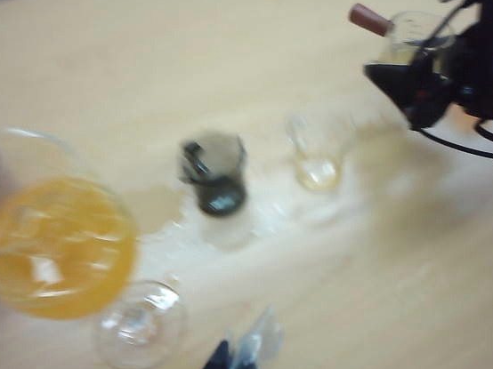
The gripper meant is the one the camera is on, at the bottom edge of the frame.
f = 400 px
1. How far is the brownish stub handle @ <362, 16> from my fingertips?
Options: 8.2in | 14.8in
14.8in
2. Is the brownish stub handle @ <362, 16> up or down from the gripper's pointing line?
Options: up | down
up
